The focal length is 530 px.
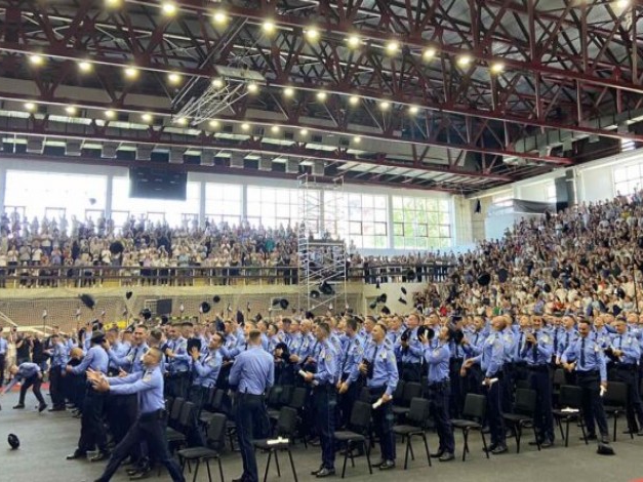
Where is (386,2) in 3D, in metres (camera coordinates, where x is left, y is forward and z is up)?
(-1.74, 14.32, 6.42)

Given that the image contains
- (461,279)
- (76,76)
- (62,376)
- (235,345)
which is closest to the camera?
(235,345)

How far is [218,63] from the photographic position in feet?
50.7

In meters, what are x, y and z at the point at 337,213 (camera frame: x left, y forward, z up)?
(-0.91, 29.22, 1.49)

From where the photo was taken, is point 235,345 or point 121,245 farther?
point 121,245

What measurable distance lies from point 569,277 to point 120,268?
1685 centimetres

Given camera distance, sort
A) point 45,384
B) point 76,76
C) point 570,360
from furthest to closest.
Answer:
point 76,76
point 45,384
point 570,360

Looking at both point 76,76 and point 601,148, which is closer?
point 76,76

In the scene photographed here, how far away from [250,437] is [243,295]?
53.2 feet

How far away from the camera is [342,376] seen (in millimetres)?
7916

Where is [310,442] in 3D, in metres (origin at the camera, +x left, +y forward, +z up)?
(0.18, 8.64, -3.25)

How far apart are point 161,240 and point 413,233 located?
53.6 feet

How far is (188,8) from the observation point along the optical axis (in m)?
11.3

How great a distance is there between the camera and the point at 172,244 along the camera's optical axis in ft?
77.9

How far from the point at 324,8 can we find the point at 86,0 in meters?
5.27

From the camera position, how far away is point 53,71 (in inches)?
830

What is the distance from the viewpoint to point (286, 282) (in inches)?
932

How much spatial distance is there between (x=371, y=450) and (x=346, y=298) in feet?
52.8

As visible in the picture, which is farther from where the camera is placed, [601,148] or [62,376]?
[601,148]

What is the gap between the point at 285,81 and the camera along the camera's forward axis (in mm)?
14710

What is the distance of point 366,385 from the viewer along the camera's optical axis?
7799 mm

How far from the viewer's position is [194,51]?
20.4 metres

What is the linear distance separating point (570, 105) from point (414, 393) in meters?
20.7
